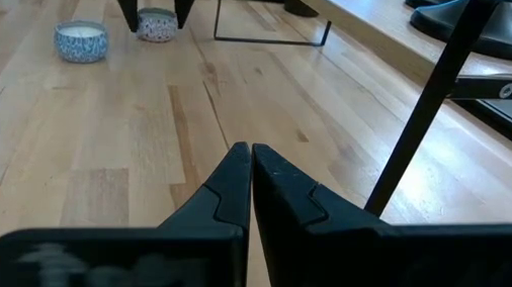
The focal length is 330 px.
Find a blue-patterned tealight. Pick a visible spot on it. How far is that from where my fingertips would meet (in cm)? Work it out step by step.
Where the fingertips would meet: at (257, 161), depth ≈ 10.9 cm
Blue-patterned tealight: at (80, 34), depth ≈ 38.2 cm
Forward = object depth − fingertip depth = 38.2 − 10.9 = 27.3 cm
Right of the fingertips ≈ -18.0 cm
Down from the fingertips ≈ -10.1 cm
Distance = √(forward² + right² + down²) = √(27.3² + (-18.0)² + (-10.1)²) = 34.2 cm
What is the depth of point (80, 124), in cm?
29.8
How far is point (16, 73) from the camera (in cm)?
35.4
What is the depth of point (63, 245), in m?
0.035
